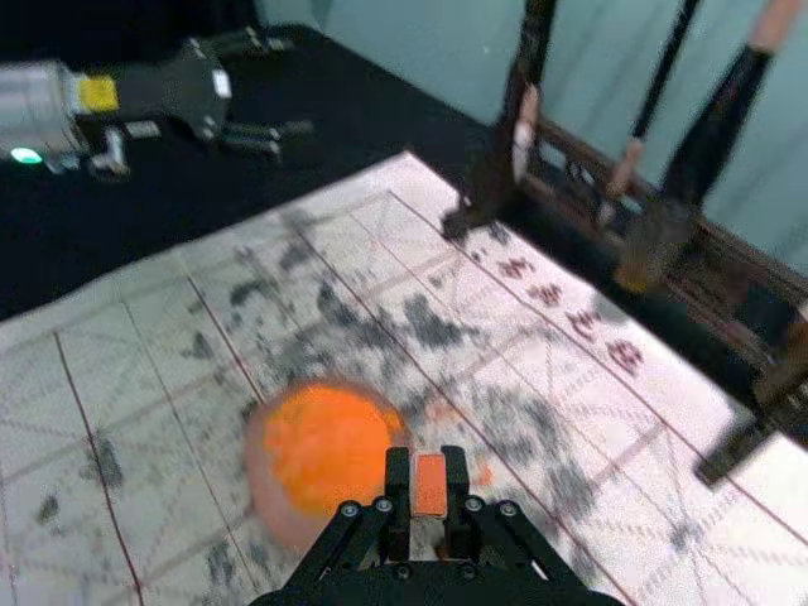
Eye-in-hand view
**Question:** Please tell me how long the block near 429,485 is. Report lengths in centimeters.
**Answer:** 1.8 centimeters

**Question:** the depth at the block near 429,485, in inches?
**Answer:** 5.9 inches

